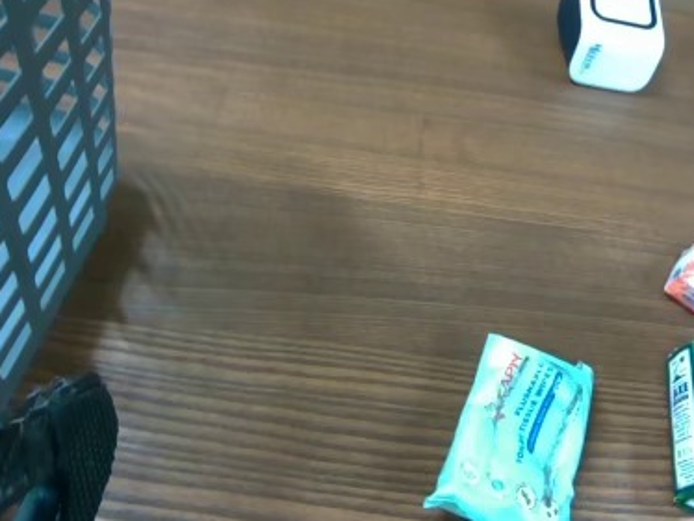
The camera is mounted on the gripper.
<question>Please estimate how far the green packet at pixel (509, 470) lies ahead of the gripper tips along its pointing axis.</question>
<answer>15 cm</answer>
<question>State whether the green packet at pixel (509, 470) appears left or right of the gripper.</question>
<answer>right</answer>
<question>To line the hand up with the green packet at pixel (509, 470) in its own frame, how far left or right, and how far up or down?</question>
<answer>4 cm to the right, 20 cm down</answer>
